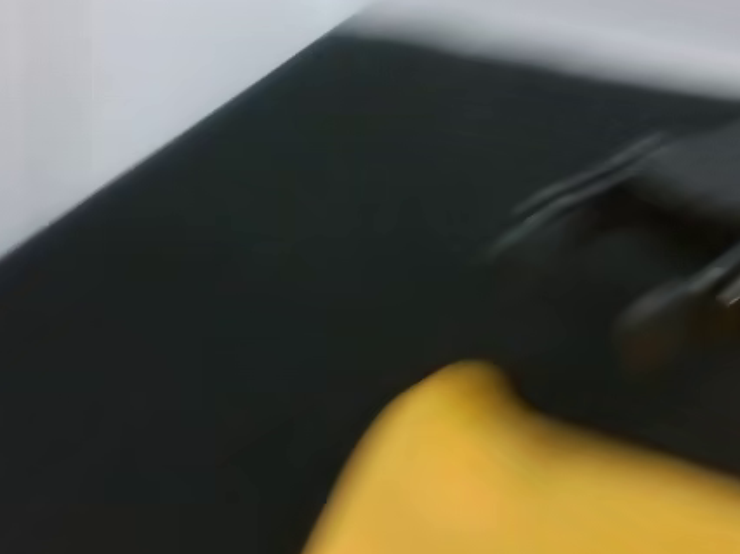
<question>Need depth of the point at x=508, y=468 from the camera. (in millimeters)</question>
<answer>Roughly 485 millimeters from the viewpoint.</answer>
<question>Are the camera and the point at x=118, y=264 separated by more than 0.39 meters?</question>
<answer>yes</answer>
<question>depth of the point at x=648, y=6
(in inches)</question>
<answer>About 38.4 inches.</answer>
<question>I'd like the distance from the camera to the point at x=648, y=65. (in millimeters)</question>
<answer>966 millimeters or so.</answer>
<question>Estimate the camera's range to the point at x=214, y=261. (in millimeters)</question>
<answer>Estimated at 635 millimeters.</answer>
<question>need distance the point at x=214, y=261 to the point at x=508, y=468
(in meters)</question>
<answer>Looks like 0.237 meters.</answer>
